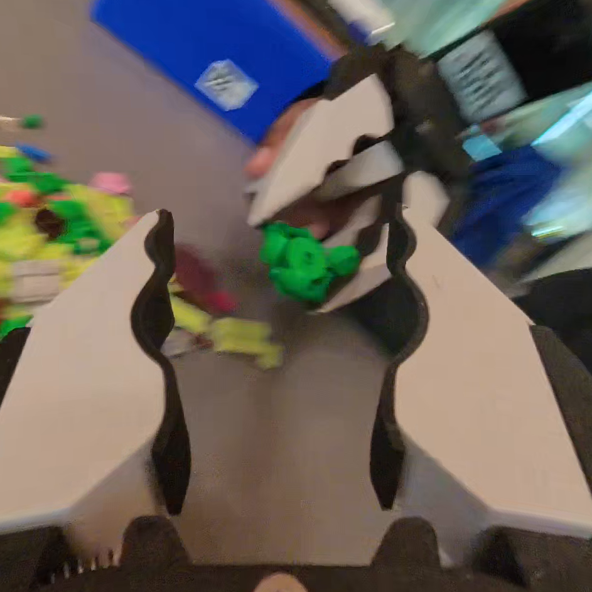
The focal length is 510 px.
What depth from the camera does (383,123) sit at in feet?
0.722

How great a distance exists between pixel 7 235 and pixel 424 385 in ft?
0.583

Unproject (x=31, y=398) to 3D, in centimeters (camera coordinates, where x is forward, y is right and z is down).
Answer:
(7.8, -4.0, 1.5)

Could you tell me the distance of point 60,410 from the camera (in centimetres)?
7.6

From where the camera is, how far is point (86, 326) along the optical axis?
9.1 centimetres

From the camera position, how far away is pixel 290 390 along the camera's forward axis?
29.0cm

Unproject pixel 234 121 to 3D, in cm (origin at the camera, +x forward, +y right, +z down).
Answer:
(50.4, -6.3, -17.9)

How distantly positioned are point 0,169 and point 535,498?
25.6 centimetres

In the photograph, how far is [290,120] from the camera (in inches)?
10.09

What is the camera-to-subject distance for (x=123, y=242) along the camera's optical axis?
113 mm

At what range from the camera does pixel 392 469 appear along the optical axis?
0.249 ft

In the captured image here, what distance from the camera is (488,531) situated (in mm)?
65

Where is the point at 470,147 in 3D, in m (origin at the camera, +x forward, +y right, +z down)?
(4.885, 1.706, -1.463)

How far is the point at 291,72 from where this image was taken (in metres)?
0.469
